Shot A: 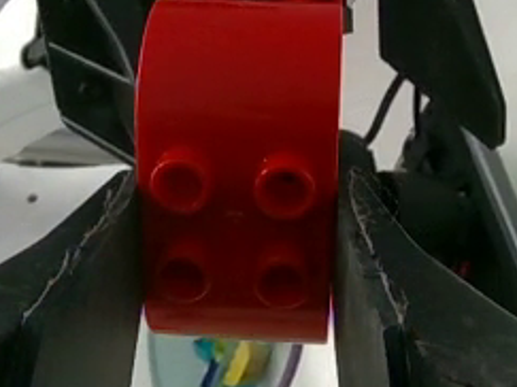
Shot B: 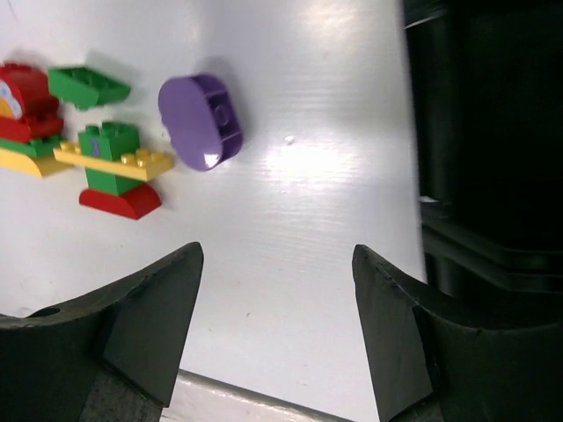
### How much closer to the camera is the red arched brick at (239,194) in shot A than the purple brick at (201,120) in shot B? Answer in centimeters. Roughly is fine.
9

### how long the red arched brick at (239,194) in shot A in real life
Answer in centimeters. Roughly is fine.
6

